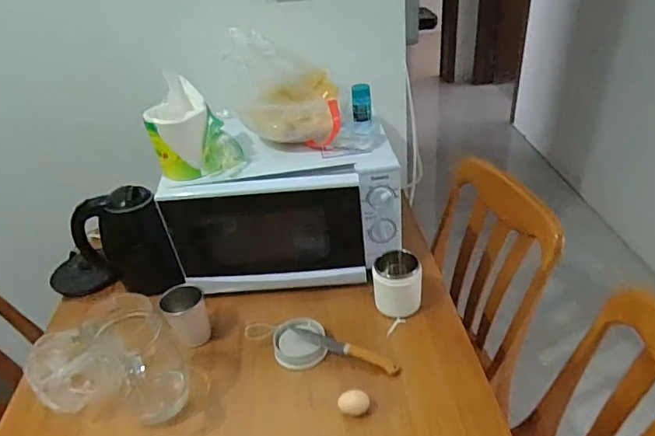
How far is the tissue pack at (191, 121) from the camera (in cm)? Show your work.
Endpoints: (164, 71), (236, 167)
Physical size ≈ 22.2 cm
Apparent size = √((236 - 164)² + (167 - 71)²) = 120 px
Focal length ≈ 480 px
Depth = focal length · physical size / apparent size = 480 · 22.2 / 120 = 88.8 cm
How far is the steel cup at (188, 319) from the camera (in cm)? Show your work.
Endpoints: (173, 287), (206, 343)
Physical size ≈ 12.1 cm
Apparent size = √((206 - 173)² + (343 - 287)²) = 65 px
Depth = focal length · physical size / apparent size = 480 · 12.1 / 65 = 89.4 cm
